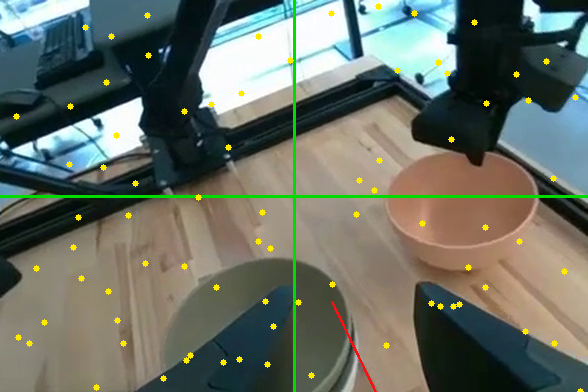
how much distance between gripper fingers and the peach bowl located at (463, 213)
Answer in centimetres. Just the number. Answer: 44.3
